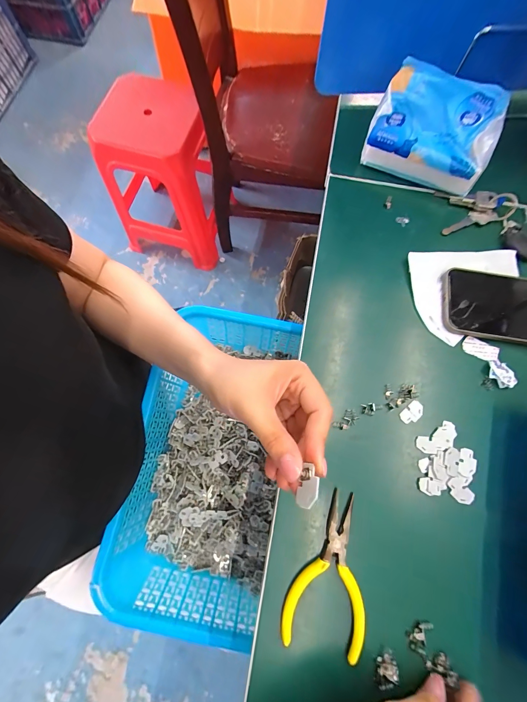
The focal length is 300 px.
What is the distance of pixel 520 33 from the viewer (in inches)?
14.18

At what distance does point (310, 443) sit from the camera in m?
0.196

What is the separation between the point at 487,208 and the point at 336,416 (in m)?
0.323

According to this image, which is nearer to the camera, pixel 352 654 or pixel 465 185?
pixel 352 654

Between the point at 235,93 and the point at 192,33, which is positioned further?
the point at 235,93

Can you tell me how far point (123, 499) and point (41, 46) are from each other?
245.0 cm

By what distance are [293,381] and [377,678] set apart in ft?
0.824

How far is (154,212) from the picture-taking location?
1391mm

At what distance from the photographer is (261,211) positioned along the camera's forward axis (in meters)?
0.949

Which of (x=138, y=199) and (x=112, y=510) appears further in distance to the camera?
(x=138, y=199)

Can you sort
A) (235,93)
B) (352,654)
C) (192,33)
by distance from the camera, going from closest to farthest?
(352,654) → (192,33) → (235,93)

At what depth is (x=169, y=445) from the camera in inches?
15.99

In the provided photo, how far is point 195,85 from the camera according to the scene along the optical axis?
62.1 cm

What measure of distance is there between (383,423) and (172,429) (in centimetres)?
27.0

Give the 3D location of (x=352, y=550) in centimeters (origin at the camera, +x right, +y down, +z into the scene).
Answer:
(8.0, 18.1, 26.8)

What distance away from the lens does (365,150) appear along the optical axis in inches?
14.49

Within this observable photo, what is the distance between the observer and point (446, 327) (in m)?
0.329

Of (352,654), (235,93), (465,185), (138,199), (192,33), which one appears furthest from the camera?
(138,199)

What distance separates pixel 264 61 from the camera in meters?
0.929

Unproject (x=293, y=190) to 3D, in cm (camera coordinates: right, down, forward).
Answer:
(11.6, -62.1, 114.6)

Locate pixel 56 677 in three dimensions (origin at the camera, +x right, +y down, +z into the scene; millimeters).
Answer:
(-561, 888, 805)

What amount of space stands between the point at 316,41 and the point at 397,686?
1.103 m

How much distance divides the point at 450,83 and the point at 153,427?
20.76 inches
